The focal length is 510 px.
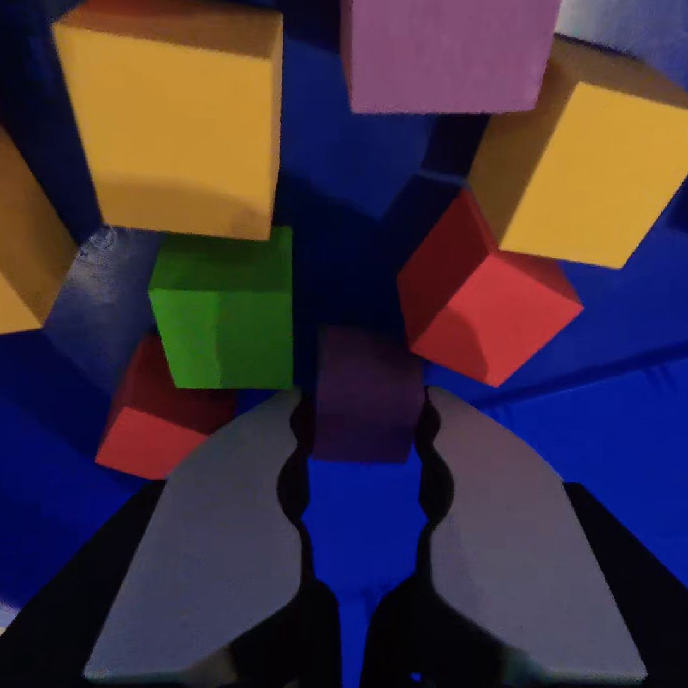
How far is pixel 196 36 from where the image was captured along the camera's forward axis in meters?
0.074

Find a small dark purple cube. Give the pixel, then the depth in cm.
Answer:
[367,395], 11.4 cm

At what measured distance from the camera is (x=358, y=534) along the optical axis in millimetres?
144

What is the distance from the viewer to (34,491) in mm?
142

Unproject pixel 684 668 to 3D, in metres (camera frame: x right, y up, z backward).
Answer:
(0.043, -0.041, -0.056)

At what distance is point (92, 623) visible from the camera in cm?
6.4

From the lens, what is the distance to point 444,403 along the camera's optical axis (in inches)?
4.58

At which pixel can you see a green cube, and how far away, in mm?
[226,309], 96 mm

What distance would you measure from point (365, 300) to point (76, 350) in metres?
0.074

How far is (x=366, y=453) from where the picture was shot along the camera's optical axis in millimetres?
126

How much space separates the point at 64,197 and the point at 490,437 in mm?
98

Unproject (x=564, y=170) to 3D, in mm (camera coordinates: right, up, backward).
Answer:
(34, 25, -82)

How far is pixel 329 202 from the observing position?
0.112 m

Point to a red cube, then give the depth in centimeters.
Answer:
(160,418), 11.7 centimeters

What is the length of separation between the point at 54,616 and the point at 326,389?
0.065 m

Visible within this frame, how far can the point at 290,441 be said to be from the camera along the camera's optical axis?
0.338 ft
